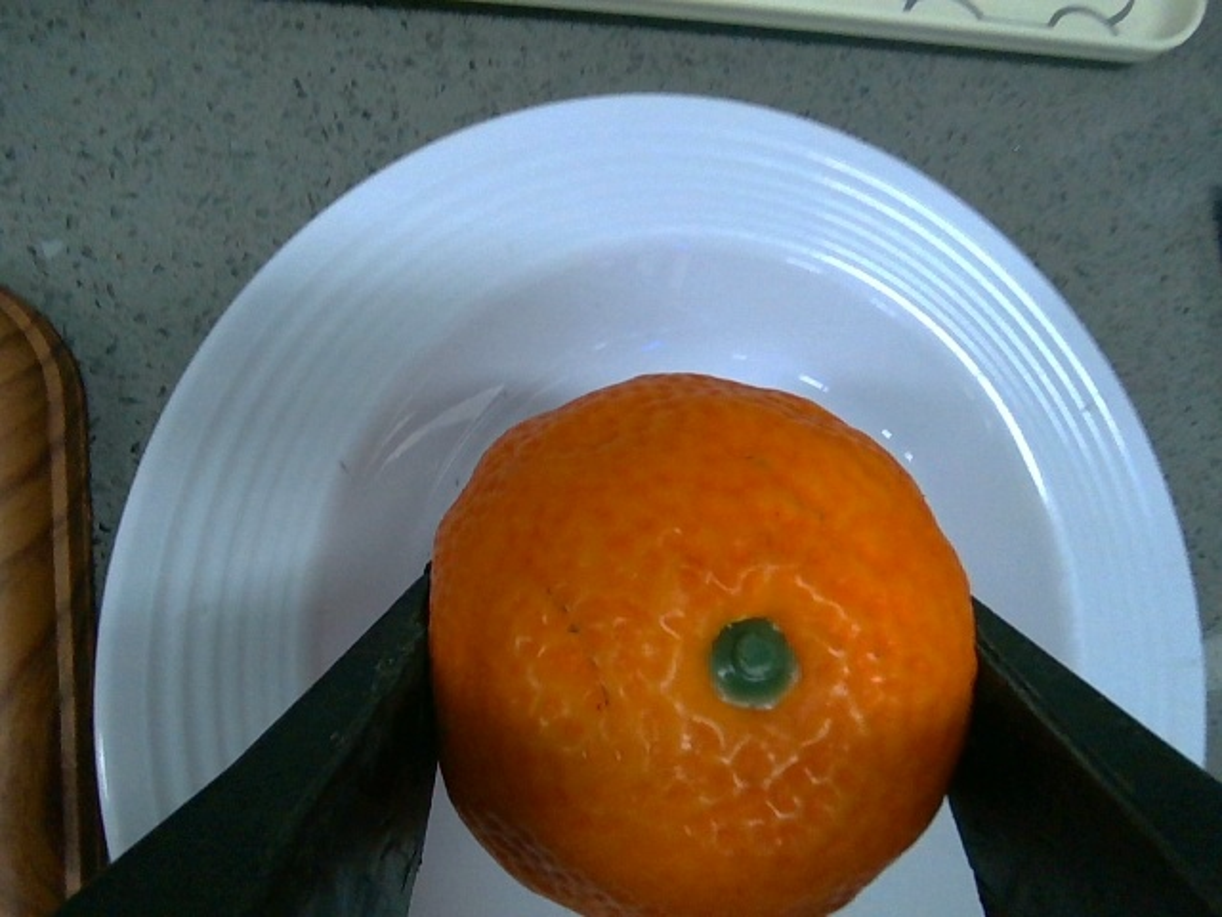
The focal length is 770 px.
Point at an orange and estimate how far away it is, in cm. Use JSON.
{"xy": [652, 514], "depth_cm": 7.4}
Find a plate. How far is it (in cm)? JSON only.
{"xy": [562, 249], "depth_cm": 15.2}
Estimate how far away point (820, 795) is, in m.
0.072
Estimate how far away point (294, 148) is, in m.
0.173
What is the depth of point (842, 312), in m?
0.173
